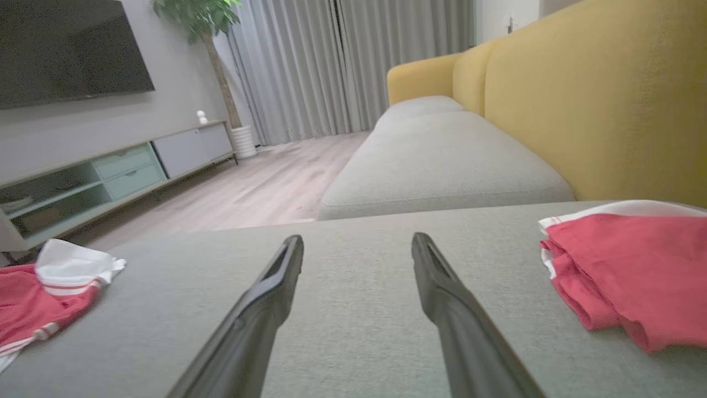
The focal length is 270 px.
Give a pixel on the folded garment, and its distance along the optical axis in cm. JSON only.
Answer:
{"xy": [635, 265], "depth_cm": 19.9}

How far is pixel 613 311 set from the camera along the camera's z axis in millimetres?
187

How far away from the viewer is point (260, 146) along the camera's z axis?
3.990 meters

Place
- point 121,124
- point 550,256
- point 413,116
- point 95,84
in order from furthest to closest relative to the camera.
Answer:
point 121,124
point 95,84
point 413,116
point 550,256

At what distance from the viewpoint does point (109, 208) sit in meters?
1.745

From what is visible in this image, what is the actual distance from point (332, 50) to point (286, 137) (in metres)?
1.295

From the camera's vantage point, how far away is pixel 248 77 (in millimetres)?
3635

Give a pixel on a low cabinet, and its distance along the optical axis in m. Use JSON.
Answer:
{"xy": [110, 166], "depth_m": 1.781}

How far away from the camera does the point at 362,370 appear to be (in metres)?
0.198

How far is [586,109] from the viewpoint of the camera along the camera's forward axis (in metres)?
0.507

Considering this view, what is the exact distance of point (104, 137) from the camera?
2.049 metres

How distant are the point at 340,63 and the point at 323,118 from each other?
694 millimetres

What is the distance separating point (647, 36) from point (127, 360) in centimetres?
77.6

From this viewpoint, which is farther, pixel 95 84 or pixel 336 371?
pixel 95 84

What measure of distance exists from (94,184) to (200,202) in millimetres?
625

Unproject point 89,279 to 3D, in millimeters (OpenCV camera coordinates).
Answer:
(-374, 83, 371)

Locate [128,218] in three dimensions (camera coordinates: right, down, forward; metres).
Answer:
(-1.686, -0.022, 2.001)

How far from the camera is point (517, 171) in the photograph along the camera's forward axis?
1.879 ft

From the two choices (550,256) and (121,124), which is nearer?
(550,256)
